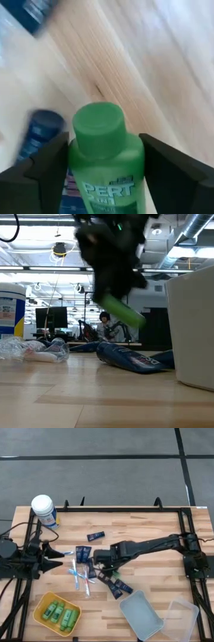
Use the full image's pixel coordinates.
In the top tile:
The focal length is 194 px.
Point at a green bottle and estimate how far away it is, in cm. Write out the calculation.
Pixel: (104, 163)
Opposite edges: (69, 158), (144, 157)
Span in the image = √((144 - 69)² + (158 - 157)²) = 75 px
Real span ≈ 3.4 cm
Distance from the camera = focal length × real span / span in the image = 194 × 3.4 / 75 = 8.8 cm
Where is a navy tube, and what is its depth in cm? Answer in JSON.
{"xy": [39, 134], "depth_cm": 14.5}
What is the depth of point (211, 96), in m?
0.15
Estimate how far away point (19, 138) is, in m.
0.18
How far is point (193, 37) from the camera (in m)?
0.14
